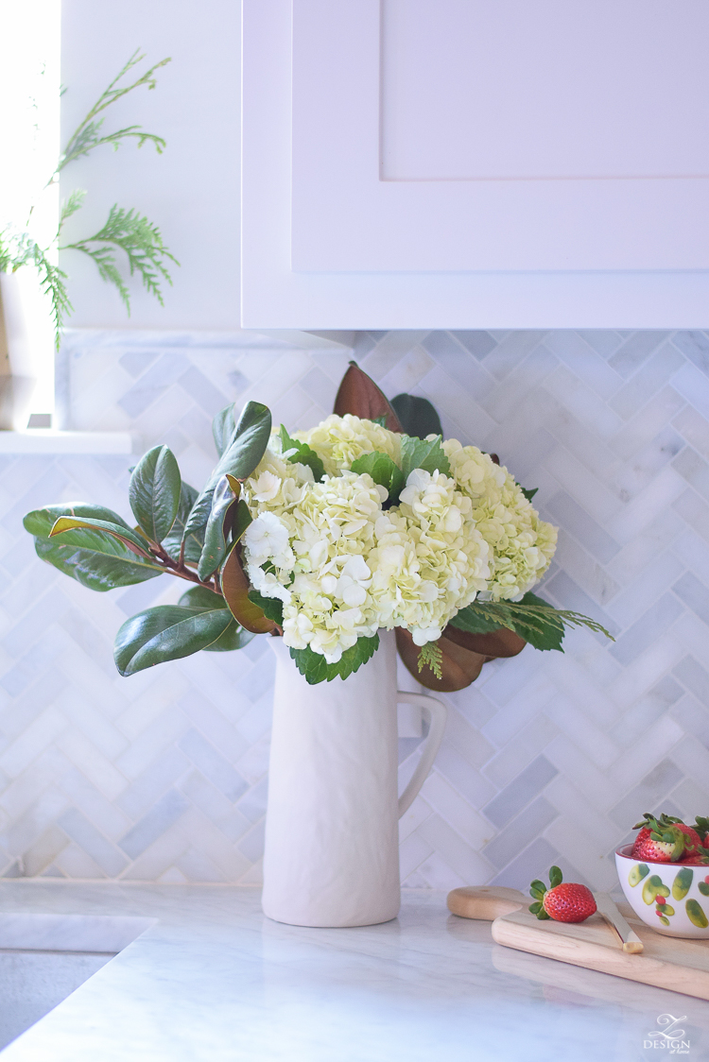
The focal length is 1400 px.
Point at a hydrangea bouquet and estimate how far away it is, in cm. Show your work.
Position in the image: (326, 547)
Edges: (25, 525), (552, 556)
Apparent span = √((552 - 25)² + (556 - 525)²) = 528 px
Actual span ≈ 39.2 cm
Depth = focal length · actual span / apparent span = 1400 · 39.2 / 528 = 103.9 cm
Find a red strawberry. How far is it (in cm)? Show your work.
Position in the image: (562, 899)
Edges: (529, 891), (596, 908)
Apparent span = √((596 - 529)² + (908 - 891)²) = 69 px
Actual span ≈ 5.2 cm
Depth = focal length · actual span / apparent span = 1400 · 5.2 / 69 = 105.5 cm
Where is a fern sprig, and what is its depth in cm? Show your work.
Position in the image: (535, 616)
Edges: (454, 623), (612, 635)
Apparent span = √((612 - 454)² + (635 - 623)²) = 158 px
Actual span ≈ 12.6 cm
Depth = focal length · actual span / apparent span = 1400 · 12.6 / 158 = 111.6 cm
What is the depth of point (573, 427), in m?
1.227
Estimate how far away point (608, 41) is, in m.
0.923
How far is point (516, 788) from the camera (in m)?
1.224
